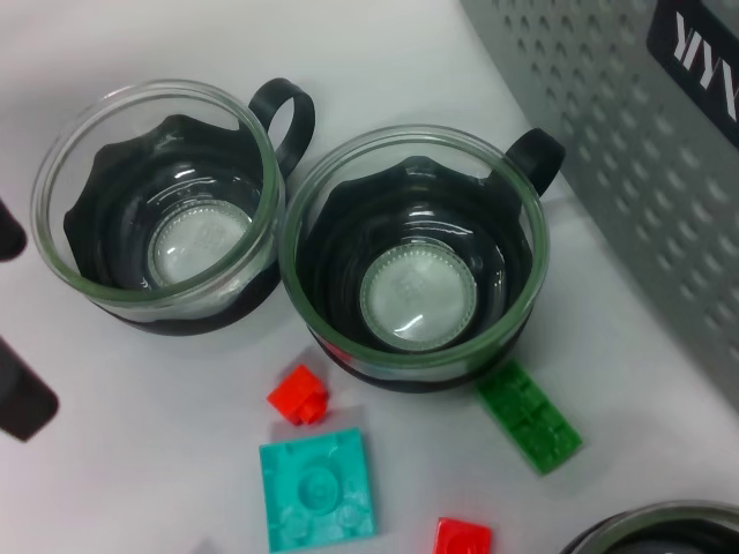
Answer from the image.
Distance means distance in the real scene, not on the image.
From the spot at (374, 253) to the spot at (487, 52) it is 9 cm.
In terms of distance to the camera, between the spot at (311, 381) and the spot at (487, 52) the larger belongs to the spot at (487, 52).
The estimated depth of the spot at (374, 253) from the camera is 24 cm.
Measured from the camera, the spot at (382, 252) is 24 cm away.
The spot at (667, 157) lies at roughly 17 cm from the camera.
